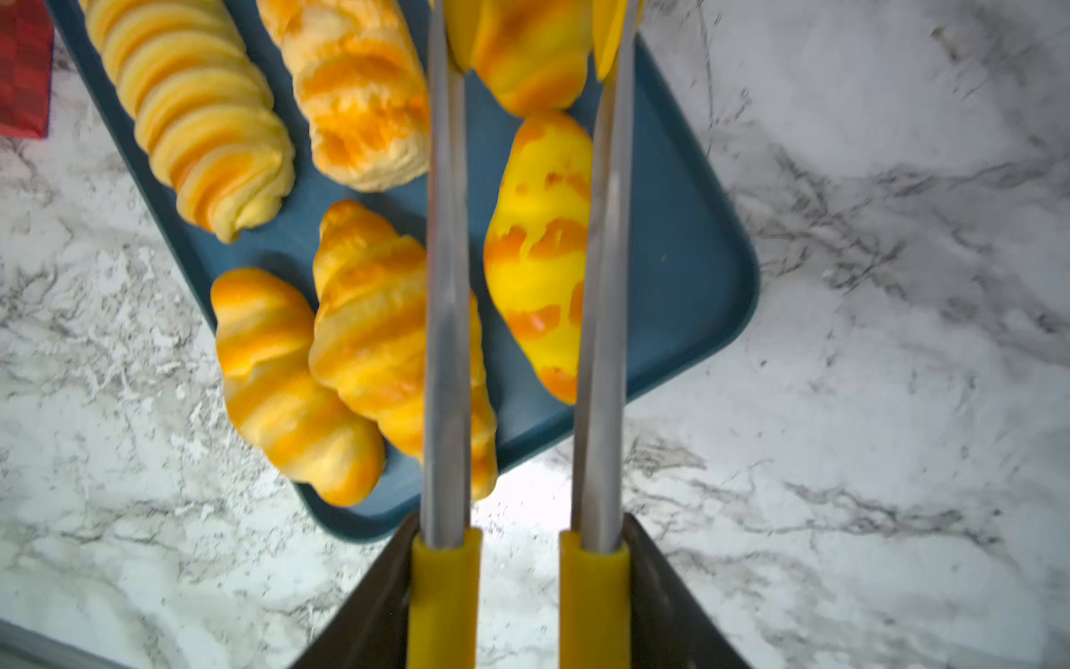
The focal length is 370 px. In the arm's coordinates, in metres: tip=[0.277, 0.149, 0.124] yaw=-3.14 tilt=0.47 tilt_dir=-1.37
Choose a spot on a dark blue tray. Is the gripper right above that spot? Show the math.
Dark blue tray: pixel (692, 289)
Going straight down, the gripper lands at: (544, 423)
Gap right in the image ~ 0.076 m
Gap up in the image ~ 0.069 m
Image right, in the arm's axes = (cos(yaw), sin(yaw)) = (cos(-3.14), sin(-3.14)) = (-1.000, -0.002)
Image up, in the arm's axes = (-sin(yaw), cos(yaw)) = (0.002, -1.000)
Move = gap right * image right + gap up * image up = 0.076 * (-1.000, -0.002) + 0.069 * (0.002, -1.000) = (-0.076, -0.069) m
New position = tip + move = (0.277, 0.149) + (-0.076, -0.069) = (0.201, 0.080) m
Length of the move = sqrt((-0.076)**2 + (-0.069)**2) = 0.103 m
Lined up (within 0.02 m)? 0.103 >= 0.02, so no
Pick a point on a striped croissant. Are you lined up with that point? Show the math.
Striped croissant: pixel (291, 416)
Going straight down, the gripper lands at: (544, 423)
Gap right in the image ~ -0.121 m
Gap up in the image ~ 0.008 m
Image right, in the arm's axes = (cos(yaw), sin(yaw)) = (cos(-3.14), sin(-3.14)) = (-1.000, -0.002)
Image up, in the arm's axes = (-sin(yaw), cos(yaw)) = (0.002, -1.000)
Move = gap right * image right + gap up * image up = -0.121 * (-1.000, -0.002) + 0.008 * (0.002, -1.000) = (0.121, -0.008) m
New position = tip + move = (0.277, 0.149) + (0.121, -0.008) = (0.398, 0.141) m
Length of the move = sqrt(0.121**2 + (-0.008)**2) = 0.121 m
Lined up (within 0.02 m)? 0.121 >= 0.02, so no
